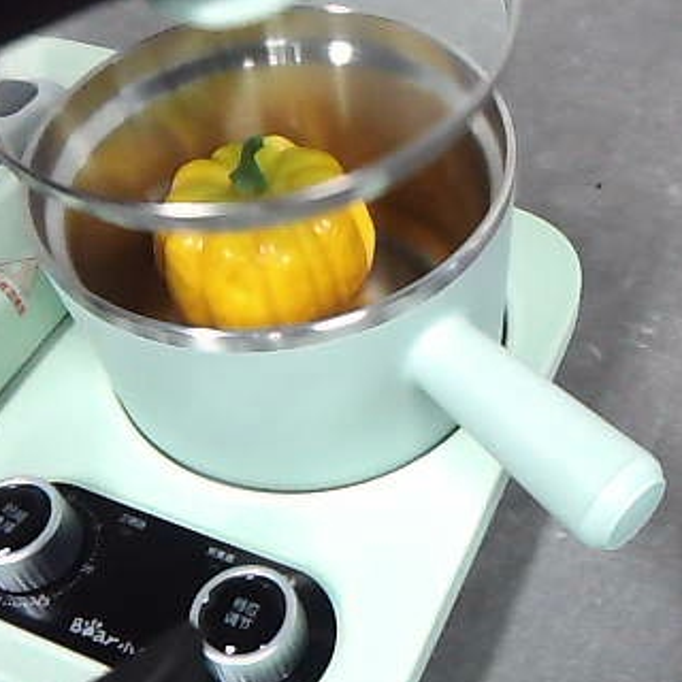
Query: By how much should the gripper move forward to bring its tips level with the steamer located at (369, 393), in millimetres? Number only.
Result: 176
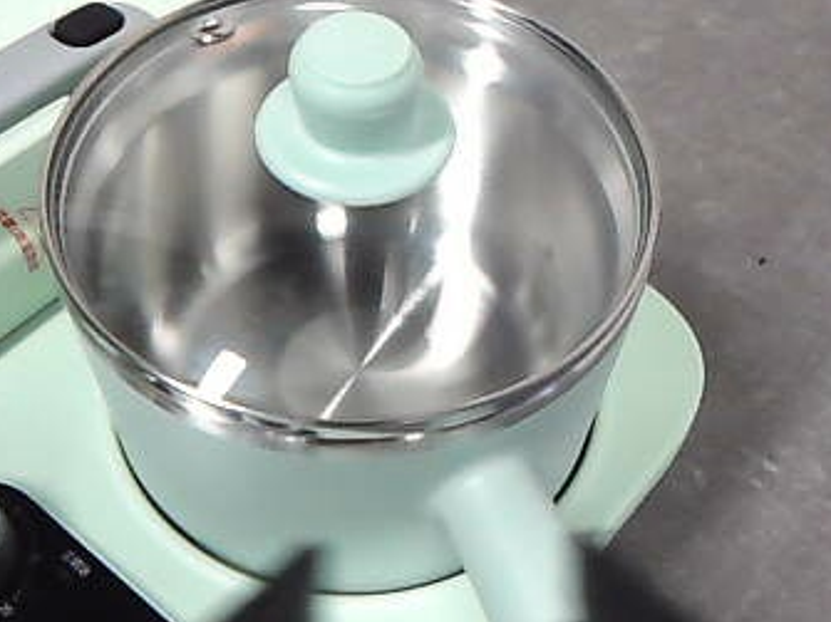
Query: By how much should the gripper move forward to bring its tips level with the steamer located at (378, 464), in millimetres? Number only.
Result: 121
